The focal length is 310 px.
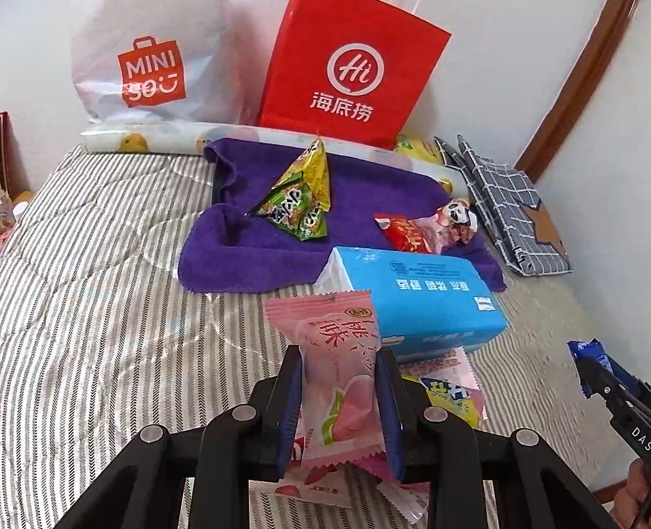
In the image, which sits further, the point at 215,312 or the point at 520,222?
the point at 520,222

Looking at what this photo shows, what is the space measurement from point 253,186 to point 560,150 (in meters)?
0.763

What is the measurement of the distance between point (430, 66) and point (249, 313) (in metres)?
0.429

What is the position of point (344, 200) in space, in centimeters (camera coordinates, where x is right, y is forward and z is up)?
(2.4, 39.2, 8.2)

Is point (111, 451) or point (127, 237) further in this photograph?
point (127, 237)

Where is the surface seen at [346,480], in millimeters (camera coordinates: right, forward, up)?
(12, 159, -136)

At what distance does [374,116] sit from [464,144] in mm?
196

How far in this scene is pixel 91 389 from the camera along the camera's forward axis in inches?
5.95

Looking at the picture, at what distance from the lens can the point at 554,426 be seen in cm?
23.8

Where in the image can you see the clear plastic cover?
[194, 317]

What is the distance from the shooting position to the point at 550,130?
579 mm

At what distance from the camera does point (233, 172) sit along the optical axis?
1.050 ft

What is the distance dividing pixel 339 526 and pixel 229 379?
4.93 inches

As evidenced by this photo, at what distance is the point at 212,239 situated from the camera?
23.0cm

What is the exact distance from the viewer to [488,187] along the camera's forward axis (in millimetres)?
466

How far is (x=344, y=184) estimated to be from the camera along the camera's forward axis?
0.420 metres

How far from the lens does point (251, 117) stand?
473 mm

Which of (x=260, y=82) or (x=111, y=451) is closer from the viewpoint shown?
(x=111, y=451)
